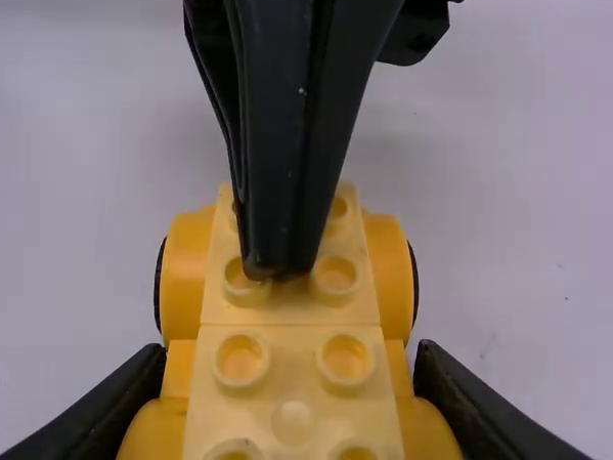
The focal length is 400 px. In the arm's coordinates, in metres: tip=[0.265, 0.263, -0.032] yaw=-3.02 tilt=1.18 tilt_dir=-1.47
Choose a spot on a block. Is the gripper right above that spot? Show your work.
Block: at (293, 392)
Where the gripper would land: (289, 366)
Gap right in the image ≈ -0.001 m
Gap up in the image ≈ -0.015 m
Image right, in the arm's axes = (cos(yaw), sin(yaw)) = (cos(-3.02), sin(-3.02)) = (-0.993, -0.121)
Image up, in the arm's axes = (-sin(yaw), cos(yaw)) = (0.121, -0.993)
Move = gap right * image right + gap up * image up = -0.001 * (-0.993, -0.121) + (-0.015) * (0.121, -0.993) = (-0.001, 0.015) m
Goal = tip + move = (0.265, 0.263) + (-0.001, 0.015) = (0.264, 0.278) m
Length of the move = sqrt((-0.001)^2 + 0.015^2) = 0.015 m
Lined up (within 0.02 m)? 0.015 < 0.02, so yes
